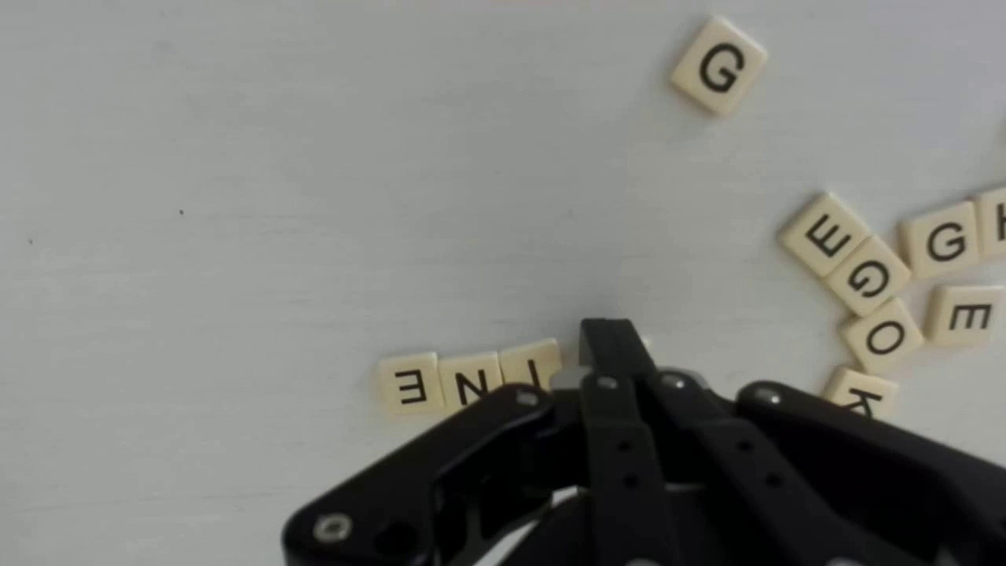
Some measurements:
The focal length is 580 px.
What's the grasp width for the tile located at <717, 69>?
1.9 centimetres
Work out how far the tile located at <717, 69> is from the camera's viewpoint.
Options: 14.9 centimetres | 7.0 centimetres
14.9 centimetres
